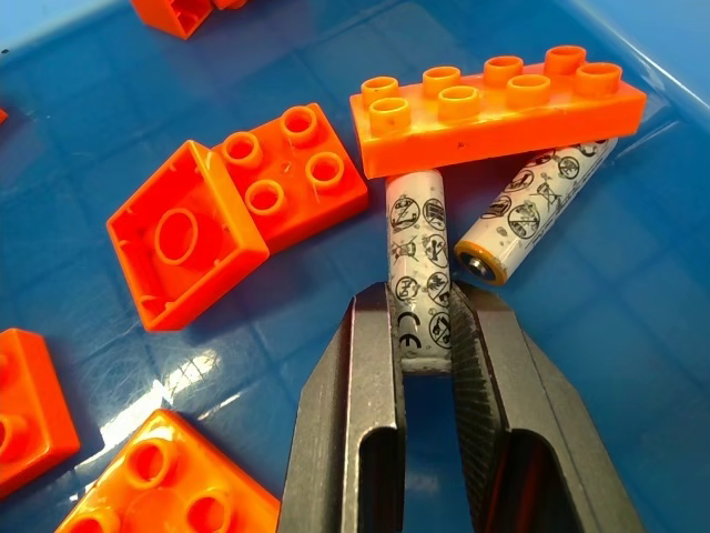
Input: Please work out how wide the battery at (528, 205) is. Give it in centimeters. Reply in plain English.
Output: Maybe 1.4 centimetres.
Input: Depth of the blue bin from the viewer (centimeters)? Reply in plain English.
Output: I'd estimate 14.9 centimetres.
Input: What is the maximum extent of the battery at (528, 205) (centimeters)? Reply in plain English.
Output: Roughly 4.1 centimetres at its longest.
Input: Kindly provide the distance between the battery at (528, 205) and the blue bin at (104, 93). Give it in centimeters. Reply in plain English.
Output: It's about 14.2 centimetres.
